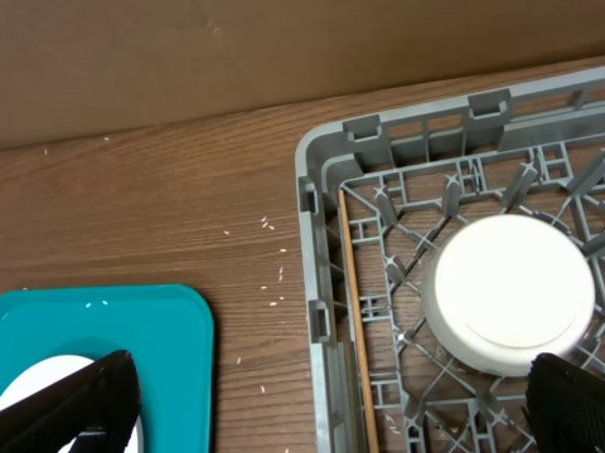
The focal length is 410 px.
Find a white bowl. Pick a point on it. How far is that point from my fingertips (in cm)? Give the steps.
Where the fingertips would meet: pixel (330, 374), depth: about 9.5 cm
White bowl: pixel (507, 290), depth: about 26.4 cm
Ahead = object depth - fingertip depth = 26.4 - 9.5 = 16.9 cm
Right of the fingertips: about 11.4 cm
Down from the fingertips: about 0.8 cm
Total distance = sqrt(ahead^2 + right^2 + down^2) = sqrt(16.9^2 + 11.4^2 + 0.8^2) = 20.4 cm
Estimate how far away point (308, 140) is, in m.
0.323
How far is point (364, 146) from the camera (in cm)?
34.6
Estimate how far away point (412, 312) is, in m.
0.364
